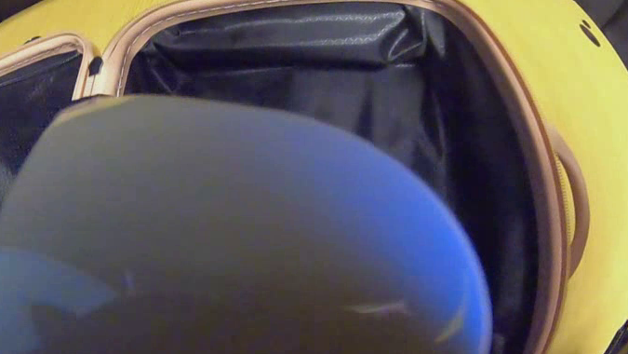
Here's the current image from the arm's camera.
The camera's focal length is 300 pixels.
**Give the depth of the surface at (317, 71) relative to the camera.**
Roughly 19.8 cm from the viewpoint.

**Camera distance of the surface at (115, 79)?**
Somewhere near 13.2 cm.

**camera to the surface at (122, 60) longer than camera to the surface at (431, 9)?**
No

**Tell me the distance from the viewpoint to the surface at (199, 58).**
The surface at (199, 58) sits about 17.1 cm away.

**So how far away from us is the surface at (109, 15) in this picture?**
I'd estimate 21.2 cm.

**camera to the surface at (203, 44) distance pls**
It's about 16.3 cm away.

**Determine the distance from the surface at (115, 79) to the surface at (203, 44).**
roughly 6.2 cm

